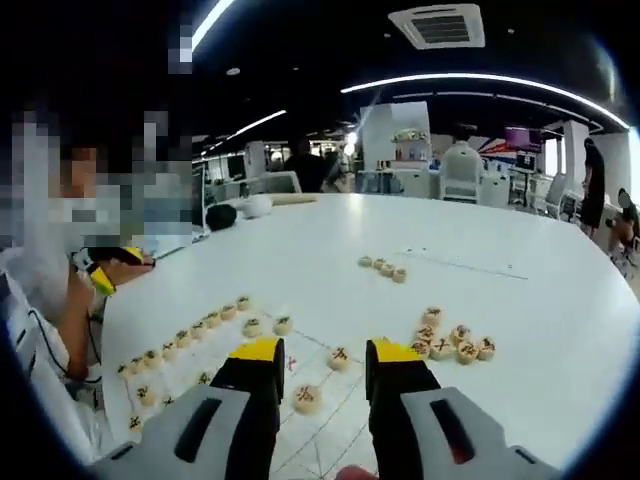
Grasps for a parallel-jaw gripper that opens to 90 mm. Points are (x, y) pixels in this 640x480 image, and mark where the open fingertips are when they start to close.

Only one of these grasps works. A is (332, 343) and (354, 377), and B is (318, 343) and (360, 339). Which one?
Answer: A

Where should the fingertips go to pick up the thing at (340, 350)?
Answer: [[319, 361], [358, 357]]

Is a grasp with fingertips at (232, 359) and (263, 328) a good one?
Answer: No

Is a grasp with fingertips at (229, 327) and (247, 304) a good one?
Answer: No

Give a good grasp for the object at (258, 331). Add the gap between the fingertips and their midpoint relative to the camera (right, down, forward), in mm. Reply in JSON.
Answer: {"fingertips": [[237, 336], [269, 324]], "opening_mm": 48, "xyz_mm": [-95, 119, 254]}

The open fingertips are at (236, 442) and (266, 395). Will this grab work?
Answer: No

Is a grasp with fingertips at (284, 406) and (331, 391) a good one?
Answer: Yes

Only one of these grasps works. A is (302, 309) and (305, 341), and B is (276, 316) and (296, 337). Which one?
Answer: B

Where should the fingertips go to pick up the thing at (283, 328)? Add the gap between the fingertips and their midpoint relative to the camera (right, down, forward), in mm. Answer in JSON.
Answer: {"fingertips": [[269, 325], [298, 327]], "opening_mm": 40, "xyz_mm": [-54, 112, 259]}

